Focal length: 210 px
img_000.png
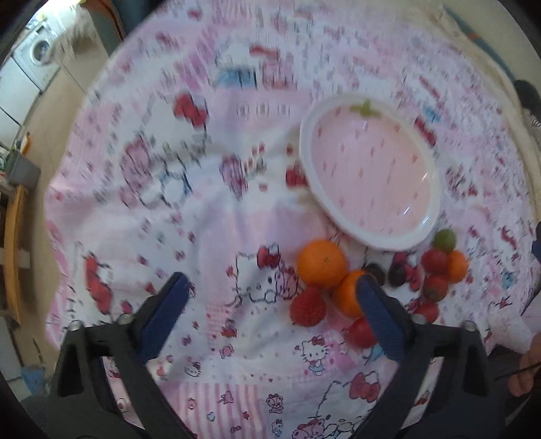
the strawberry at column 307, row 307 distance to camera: 0.158 meters
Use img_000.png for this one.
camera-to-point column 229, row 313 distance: 0.165 meters
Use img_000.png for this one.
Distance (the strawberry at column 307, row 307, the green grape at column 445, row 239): 0.198 meters
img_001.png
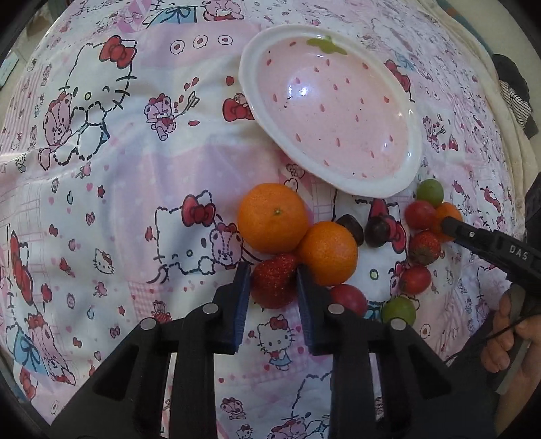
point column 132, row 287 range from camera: 0.109 meters
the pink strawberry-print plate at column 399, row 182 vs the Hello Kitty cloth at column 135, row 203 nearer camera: The Hello Kitty cloth
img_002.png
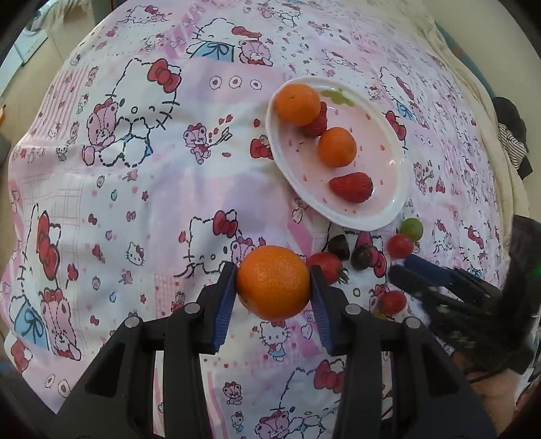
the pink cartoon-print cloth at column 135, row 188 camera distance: 0.137 meters
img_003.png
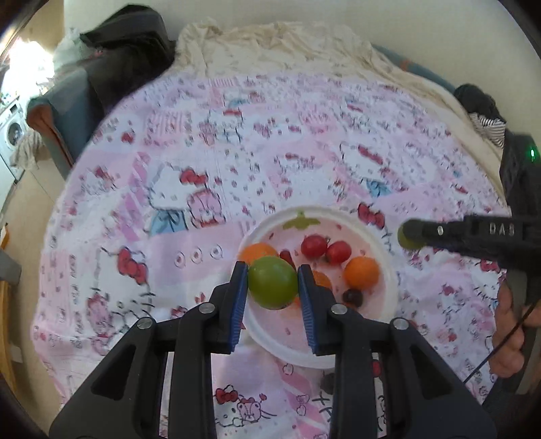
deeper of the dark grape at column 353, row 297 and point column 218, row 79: Point column 218, row 79
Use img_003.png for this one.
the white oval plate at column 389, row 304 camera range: 0.205 meters
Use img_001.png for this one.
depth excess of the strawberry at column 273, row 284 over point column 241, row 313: 0.026 meters
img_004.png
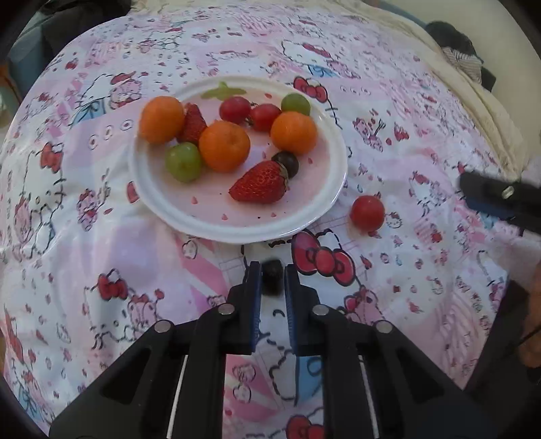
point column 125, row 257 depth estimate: 0.122 meters
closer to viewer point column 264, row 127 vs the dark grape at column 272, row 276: The dark grape at column 272, row 276
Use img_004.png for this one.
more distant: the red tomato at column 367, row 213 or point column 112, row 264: The red tomato at column 367, row 213
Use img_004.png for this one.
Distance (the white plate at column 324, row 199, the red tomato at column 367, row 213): 0.039 meters
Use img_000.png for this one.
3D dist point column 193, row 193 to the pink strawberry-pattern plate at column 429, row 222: 0.263 meters
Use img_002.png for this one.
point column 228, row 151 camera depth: 0.188 meters
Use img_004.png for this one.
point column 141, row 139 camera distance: 0.150 meters
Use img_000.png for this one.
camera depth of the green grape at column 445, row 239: 0.194 meters
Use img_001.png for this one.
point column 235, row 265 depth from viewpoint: 0.131 meters
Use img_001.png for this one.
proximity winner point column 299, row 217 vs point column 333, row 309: Point column 333, row 309
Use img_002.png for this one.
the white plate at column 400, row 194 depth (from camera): 0.228 meters
